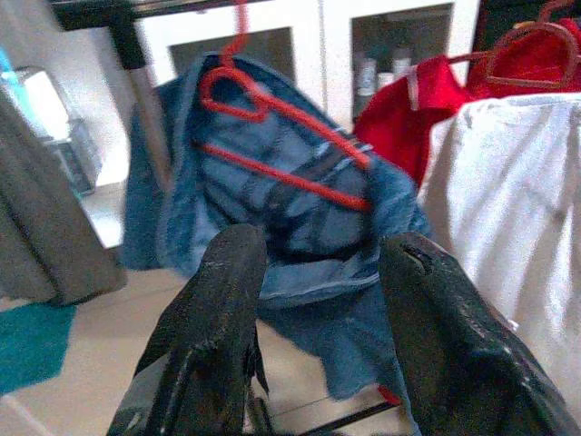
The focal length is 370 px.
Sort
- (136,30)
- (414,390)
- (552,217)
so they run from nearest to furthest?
(414,390)
(136,30)
(552,217)

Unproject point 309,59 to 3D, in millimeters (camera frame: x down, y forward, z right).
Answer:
(-322, 759, 26)

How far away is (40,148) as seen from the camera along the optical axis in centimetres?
93.9

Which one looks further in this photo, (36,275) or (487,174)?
(36,275)

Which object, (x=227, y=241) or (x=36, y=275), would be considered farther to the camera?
(x=36, y=275)

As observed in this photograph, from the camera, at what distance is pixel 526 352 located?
2.38 inches

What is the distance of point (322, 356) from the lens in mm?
482

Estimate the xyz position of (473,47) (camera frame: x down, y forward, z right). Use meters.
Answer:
(-0.403, 0.885, 0.422)

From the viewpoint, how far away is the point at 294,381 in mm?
954

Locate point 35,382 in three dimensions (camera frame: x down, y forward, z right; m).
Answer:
(0.448, 0.992, -0.703)

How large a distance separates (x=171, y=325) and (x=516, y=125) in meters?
0.399

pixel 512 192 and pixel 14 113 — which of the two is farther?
pixel 14 113

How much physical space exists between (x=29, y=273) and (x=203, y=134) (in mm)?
961

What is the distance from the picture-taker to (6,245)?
97.4 cm

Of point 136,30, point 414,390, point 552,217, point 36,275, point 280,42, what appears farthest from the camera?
point 36,275

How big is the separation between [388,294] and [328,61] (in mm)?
761

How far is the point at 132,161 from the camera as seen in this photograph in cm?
40.0

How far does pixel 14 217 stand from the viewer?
956mm

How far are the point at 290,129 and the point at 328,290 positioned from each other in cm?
18.6

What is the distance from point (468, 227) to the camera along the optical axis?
38.3 centimetres

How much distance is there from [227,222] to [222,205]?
18 mm

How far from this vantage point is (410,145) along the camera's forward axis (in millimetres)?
488

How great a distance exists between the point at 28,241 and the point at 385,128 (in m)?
1.004
